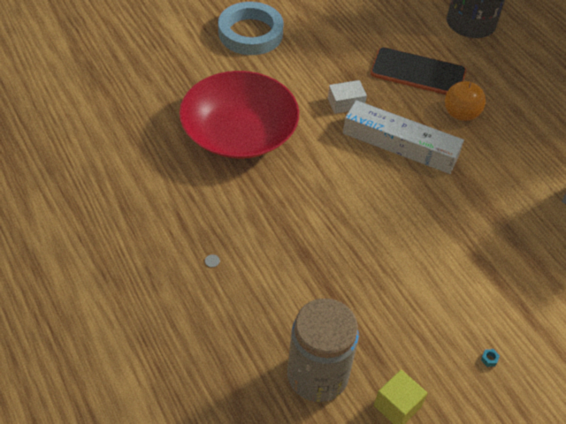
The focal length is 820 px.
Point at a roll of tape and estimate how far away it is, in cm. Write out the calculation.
Position in the image: (250, 42)
Endpoints: (218, 28), (282, 28)
Apparent size = 282 - 218 = 64 px
True size ≈ 10.5 cm
Distance = focal length * true size / apparent size = 820 * 10.5 / 64 = 134.5 cm
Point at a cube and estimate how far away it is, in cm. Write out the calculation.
Position in the image: (400, 398)
Endpoints: (384, 414), (416, 382)
Apparent size = sqrt((416 - 384)^2 + (414 - 382)^2) = 45 px
True size ≈ 5.4 cm
Distance = focal length * true size / apparent size = 820 * 5.4 / 45 = 98.4 cm
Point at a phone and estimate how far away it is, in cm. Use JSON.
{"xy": [416, 71], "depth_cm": 134.4}
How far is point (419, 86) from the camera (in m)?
1.325
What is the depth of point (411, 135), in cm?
121.6
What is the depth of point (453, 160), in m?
1.197
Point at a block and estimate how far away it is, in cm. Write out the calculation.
Position in the image: (346, 95)
Endpoints: (329, 99), (365, 93)
Apparent size = sqrt((365 - 329)^2 + (99 - 93)^2) = 36 px
True size ≈ 5.6 cm
Distance = focal length * true size / apparent size = 820 * 5.6 / 36 = 127.6 cm
